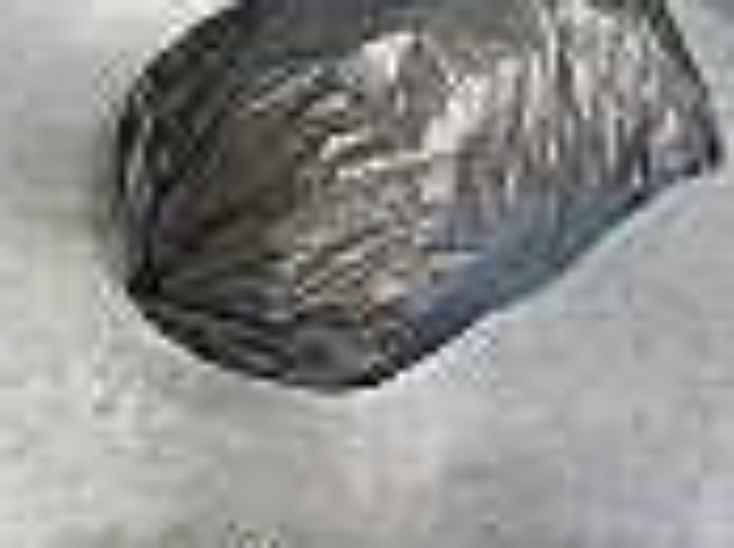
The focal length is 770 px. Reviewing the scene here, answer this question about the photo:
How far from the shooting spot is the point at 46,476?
0.537 m

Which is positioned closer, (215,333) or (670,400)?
(215,333)

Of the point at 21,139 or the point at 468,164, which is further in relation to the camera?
the point at 21,139

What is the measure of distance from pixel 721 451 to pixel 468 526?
30.4 centimetres

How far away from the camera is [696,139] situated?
440mm

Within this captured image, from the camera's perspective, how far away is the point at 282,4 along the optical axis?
0.370 meters

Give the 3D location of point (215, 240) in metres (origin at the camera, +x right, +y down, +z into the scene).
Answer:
(-0.074, -0.017, 0.379)

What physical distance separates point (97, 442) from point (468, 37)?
0.377 metres

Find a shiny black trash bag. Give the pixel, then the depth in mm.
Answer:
(417, 130), 365 mm

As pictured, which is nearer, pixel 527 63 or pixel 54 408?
pixel 527 63

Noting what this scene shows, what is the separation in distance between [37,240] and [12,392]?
103mm

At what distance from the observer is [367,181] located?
363mm

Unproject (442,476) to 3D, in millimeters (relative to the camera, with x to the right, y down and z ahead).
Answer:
(65, 171, 652)

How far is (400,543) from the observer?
641 millimetres

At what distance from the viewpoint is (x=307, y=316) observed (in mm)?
382

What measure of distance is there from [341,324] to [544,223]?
0.121 m

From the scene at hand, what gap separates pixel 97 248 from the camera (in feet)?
1.766

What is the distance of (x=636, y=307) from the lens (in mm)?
727
